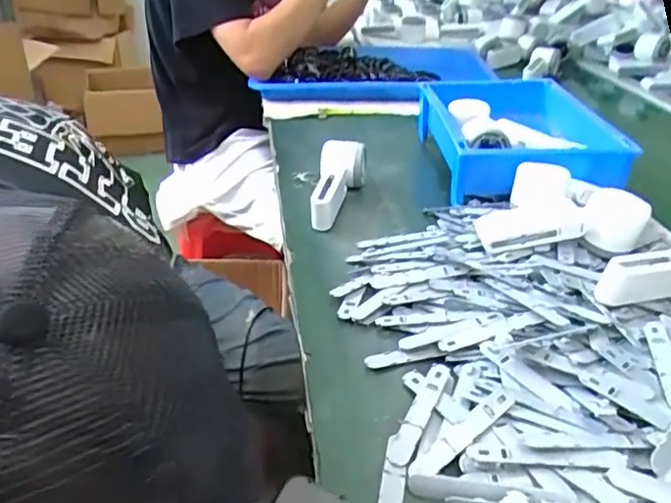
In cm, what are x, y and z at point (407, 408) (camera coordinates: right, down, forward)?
(5.4, 11.6, 43.3)

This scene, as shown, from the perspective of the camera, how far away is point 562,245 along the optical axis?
608 millimetres

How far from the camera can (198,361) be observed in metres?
0.260

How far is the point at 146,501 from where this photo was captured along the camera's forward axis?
0.793 feet

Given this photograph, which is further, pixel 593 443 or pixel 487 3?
pixel 487 3

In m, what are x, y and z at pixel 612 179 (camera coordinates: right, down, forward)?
(0.340, -0.088, 0.720)

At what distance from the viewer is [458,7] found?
1.675 meters

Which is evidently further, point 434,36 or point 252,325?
point 434,36

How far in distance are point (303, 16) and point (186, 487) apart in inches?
45.08

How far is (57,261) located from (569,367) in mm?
360

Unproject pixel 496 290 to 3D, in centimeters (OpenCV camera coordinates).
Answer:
(14.8, 3.6, 54.0)

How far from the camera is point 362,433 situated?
0.416 m

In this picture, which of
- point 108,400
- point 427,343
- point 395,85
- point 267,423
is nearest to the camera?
point 108,400

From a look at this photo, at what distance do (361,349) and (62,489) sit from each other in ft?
1.026

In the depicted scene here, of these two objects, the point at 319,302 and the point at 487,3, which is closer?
the point at 319,302

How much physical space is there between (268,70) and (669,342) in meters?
0.991

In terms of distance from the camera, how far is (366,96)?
1.190m

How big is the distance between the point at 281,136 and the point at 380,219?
0.362 m

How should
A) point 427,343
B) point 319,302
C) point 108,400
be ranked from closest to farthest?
point 108,400, point 427,343, point 319,302

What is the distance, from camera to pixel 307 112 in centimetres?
114.3

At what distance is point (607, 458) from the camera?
0.366m

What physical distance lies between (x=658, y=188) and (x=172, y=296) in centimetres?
149.0

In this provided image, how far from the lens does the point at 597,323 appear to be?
48.0 cm
